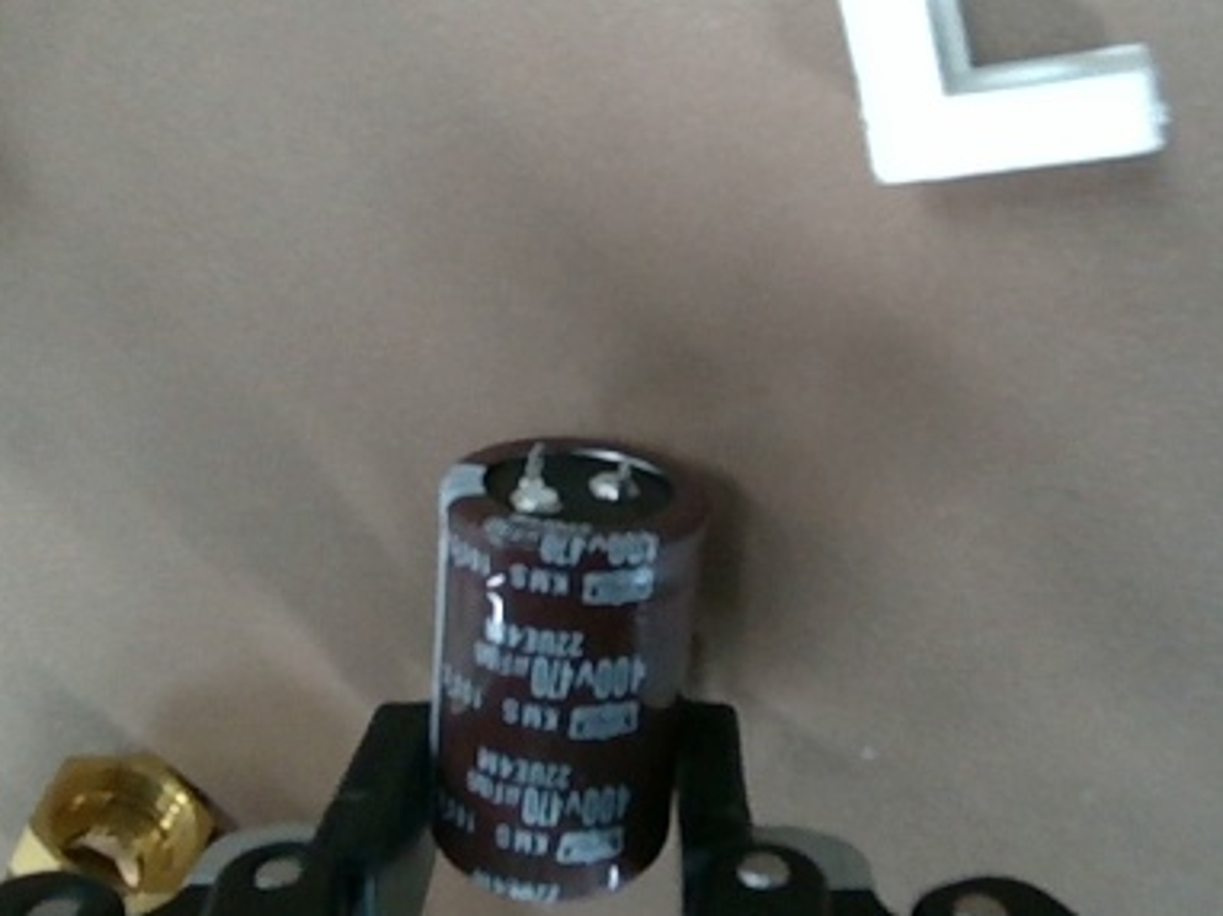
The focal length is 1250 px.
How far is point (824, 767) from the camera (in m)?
0.163
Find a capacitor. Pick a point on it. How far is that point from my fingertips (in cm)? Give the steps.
Where the fingertips would meet: pixel (550, 819), depth ≈ 16.4 cm
Capacitor: pixel (571, 542), depth ≈ 13.4 cm
Ahead = object depth − fingertip depth = 13.4 − 16.4 = -3.0 cm
Right of the fingertips ≈ 0.4 cm
Down from the fingertips ≈ -4.1 cm
Distance = √(ahead² + right² + down²) = √((-3.0)² + 0.4² + (-4.1)²) = 5.1 cm
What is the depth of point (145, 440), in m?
0.174
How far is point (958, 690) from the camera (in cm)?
15.6
